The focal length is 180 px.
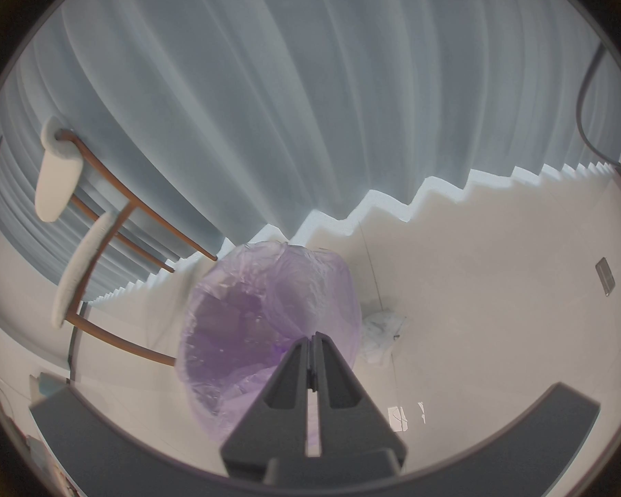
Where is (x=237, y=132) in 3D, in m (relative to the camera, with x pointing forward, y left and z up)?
(0.317, 0.154, 0.242)

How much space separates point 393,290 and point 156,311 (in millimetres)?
1017

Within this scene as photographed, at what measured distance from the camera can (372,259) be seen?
45.7 centimetres

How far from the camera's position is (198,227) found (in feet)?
1.947

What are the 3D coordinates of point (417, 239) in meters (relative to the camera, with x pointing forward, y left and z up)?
(0.436, -0.291, 0.025)

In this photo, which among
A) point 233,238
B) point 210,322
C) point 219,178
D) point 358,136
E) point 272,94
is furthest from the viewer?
point 233,238

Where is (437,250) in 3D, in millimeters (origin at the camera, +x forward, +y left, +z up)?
(397, -329, -4)

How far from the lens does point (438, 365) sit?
10.43 inches

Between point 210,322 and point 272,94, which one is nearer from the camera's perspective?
point 210,322

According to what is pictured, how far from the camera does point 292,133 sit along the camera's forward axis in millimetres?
351

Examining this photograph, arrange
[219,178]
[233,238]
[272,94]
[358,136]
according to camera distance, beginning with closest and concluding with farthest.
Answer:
[272,94] < [358,136] < [219,178] < [233,238]

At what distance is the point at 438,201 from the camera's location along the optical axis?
1.545 feet

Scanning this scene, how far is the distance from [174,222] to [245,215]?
25.4cm

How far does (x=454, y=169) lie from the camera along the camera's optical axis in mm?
406

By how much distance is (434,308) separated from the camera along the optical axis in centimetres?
33.0

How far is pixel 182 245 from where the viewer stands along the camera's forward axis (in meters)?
0.689

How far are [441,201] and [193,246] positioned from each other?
87.4 cm

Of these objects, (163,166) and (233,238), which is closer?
(163,166)

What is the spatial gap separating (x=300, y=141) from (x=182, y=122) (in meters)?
0.305

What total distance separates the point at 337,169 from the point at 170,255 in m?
0.832

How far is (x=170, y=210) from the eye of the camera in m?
0.492

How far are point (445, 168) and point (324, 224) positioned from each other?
1.410ft
